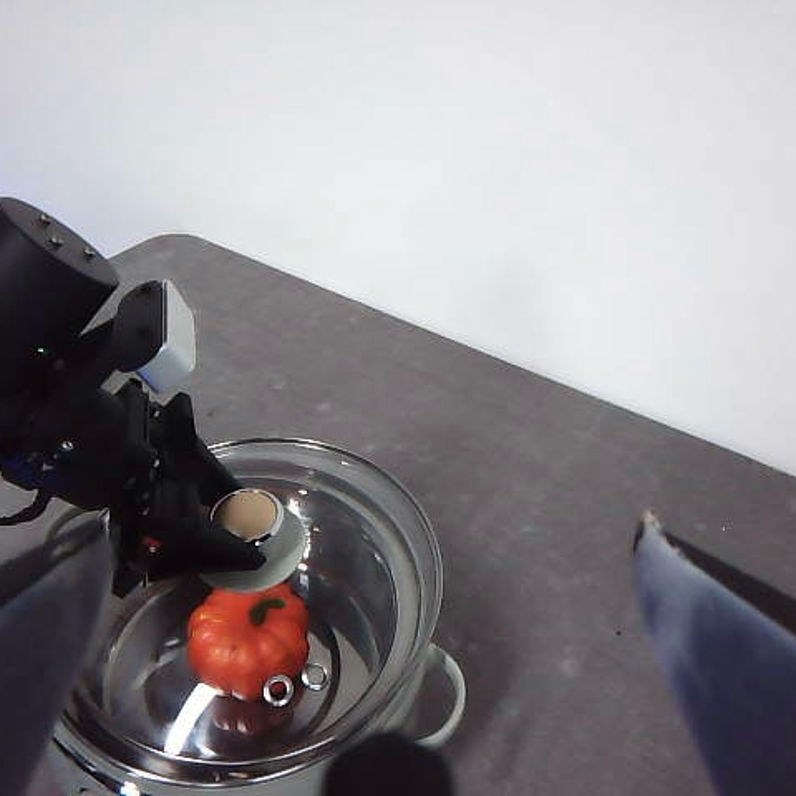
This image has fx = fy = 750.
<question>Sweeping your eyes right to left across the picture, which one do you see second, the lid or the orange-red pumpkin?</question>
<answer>The orange-red pumpkin.</answer>
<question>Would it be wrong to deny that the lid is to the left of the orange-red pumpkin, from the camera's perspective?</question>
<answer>No.</answer>
